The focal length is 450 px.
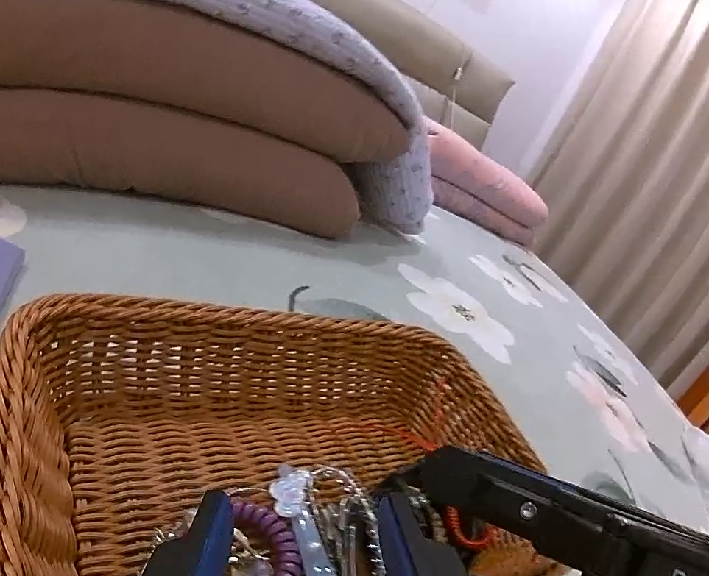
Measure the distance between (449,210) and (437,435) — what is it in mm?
1154

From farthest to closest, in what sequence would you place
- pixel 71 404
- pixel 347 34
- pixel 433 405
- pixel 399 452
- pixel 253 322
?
pixel 347 34 → pixel 433 405 → pixel 399 452 → pixel 253 322 → pixel 71 404

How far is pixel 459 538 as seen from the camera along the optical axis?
7.62 inches

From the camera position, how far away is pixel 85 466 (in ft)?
0.557

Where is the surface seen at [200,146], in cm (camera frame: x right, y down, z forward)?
(-16.3, -16.2, 46.6)

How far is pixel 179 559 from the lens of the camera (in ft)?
0.243

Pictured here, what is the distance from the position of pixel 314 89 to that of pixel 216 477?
46.2cm

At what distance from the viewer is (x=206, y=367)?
0.234 m

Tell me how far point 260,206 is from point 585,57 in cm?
245.2

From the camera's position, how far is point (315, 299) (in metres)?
0.446

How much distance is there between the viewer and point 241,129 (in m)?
0.497

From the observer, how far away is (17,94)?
1.101 ft

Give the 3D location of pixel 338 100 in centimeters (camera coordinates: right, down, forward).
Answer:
(-1.5, -23.9, 54.1)

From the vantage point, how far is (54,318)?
176 millimetres

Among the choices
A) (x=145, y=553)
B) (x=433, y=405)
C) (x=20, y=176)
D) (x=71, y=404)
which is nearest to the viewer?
(x=145, y=553)

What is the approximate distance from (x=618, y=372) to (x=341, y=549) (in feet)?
3.047

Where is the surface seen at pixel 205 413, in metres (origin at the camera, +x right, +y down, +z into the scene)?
(-0.084, 0.068, 0.237)

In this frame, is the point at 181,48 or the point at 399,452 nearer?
the point at 399,452

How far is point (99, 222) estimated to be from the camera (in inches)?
15.08

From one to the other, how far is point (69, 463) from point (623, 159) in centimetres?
230.4

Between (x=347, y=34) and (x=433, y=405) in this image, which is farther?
(x=347, y=34)

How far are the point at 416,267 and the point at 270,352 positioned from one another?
1.544 feet

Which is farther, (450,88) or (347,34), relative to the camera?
(450,88)
